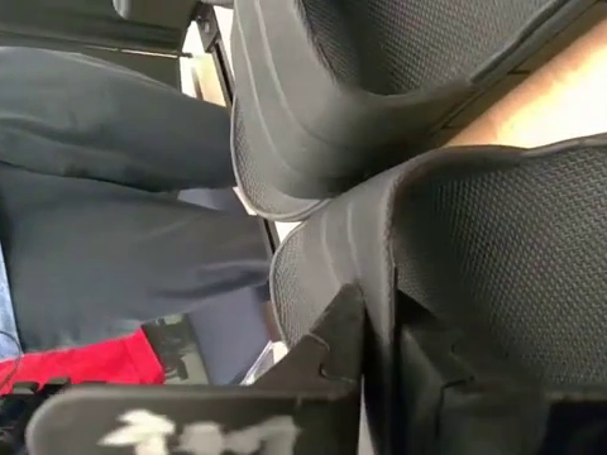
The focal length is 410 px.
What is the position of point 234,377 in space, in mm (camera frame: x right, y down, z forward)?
(-180, 395, 1080)

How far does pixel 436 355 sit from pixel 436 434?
0.011 m

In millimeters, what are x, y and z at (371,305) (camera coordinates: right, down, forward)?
(15, 17, 89)

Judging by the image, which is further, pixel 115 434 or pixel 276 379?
pixel 276 379

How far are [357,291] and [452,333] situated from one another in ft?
0.092

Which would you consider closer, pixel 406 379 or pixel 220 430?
pixel 220 430

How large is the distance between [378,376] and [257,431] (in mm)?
54

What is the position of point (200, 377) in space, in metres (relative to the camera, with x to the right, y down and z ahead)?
(-0.290, 0.424, 1.164)

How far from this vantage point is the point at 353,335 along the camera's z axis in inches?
2.85

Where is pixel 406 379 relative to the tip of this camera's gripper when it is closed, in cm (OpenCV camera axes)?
(0.2, 0.9, -3.4)

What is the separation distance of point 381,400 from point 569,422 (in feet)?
0.176

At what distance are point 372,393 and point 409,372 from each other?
18 mm

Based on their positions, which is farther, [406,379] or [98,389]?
[406,379]

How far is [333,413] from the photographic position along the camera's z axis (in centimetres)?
3.4

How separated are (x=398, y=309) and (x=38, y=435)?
0.211ft

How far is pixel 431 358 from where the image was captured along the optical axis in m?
0.063

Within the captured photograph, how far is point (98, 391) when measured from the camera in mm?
35

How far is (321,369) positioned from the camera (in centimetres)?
6.0

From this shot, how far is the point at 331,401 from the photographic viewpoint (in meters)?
0.033

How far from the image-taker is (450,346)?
0.219 ft

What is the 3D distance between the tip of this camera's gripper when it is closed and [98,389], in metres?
0.081

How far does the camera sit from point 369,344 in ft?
0.285

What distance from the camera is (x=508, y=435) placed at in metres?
0.039
